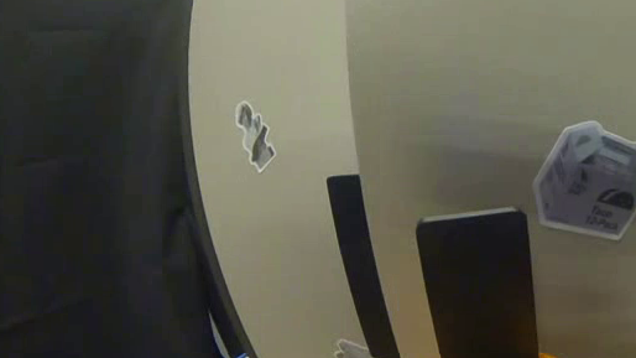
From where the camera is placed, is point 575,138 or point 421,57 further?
point 421,57

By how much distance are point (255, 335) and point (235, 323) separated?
31mm

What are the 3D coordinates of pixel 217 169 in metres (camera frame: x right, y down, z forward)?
(-0.087, -0.010, 0.330)

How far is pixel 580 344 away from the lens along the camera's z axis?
0.151m

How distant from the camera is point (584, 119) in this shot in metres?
0.129

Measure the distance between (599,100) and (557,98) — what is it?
0.057 feet

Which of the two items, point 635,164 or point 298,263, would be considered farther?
point 298,263

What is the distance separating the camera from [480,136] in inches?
6.15

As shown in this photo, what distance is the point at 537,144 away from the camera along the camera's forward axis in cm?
14.2

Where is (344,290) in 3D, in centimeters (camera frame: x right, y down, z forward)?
(1.4, 8.0, 24.9)

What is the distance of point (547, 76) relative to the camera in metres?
0.134

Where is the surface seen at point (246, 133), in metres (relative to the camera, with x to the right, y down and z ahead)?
(-0.054, -0.036, 0.289)

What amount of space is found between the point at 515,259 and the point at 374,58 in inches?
4.92

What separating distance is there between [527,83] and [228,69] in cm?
22.5

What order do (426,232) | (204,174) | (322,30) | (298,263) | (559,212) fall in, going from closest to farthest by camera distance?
(426,232) → (559,212) → (322,30) → (298,263) → (204,174)

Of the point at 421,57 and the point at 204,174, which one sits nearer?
the point at 421,57

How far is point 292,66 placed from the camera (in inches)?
9.48

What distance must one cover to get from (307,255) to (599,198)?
7.40 inches

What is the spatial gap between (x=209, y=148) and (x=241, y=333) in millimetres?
209

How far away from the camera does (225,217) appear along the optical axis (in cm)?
33.6

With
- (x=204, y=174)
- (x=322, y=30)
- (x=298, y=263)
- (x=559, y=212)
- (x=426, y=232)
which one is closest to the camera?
(x=426, y=232)

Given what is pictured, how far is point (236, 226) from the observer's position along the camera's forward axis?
1.070 feet

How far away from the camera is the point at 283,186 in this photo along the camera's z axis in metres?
0.268
